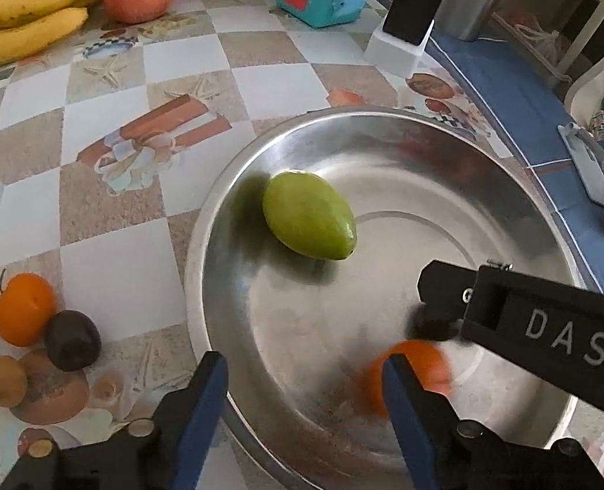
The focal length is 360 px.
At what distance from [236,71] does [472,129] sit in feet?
0.659

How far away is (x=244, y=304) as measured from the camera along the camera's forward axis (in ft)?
0.545

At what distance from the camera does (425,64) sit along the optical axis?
1.025ft

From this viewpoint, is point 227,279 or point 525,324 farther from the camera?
point 227,279

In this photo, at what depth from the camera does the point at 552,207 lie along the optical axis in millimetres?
255

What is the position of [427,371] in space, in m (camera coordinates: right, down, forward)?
(0.053, 0.053, 0.138)

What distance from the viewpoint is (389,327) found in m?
0.180

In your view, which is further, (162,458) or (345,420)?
(345,420)

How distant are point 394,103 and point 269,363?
220 millimetres

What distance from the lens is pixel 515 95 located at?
332 millimetres

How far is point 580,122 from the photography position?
14.51 inches

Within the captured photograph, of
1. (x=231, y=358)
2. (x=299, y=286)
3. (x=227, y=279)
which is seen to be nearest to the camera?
(x=231, y=358)

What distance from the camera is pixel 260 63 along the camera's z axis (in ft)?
0.849

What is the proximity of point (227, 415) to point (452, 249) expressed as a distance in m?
0.164

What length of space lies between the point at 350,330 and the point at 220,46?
0.245 m

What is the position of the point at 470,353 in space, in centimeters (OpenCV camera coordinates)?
(9.6, 6.1, 18.2)

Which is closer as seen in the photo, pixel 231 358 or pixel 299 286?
pixel 231 358

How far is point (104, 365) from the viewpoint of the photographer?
0.478ft

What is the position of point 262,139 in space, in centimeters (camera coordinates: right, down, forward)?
(-2.0, -5.5, 18.0)

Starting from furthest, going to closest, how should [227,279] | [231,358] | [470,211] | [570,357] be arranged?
1. [470,211]
2. [227,279]
3. [231,358]
4. [570,357]

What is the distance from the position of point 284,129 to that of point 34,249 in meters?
0.158

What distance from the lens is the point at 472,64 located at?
0.338m

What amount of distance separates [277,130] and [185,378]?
0.134m
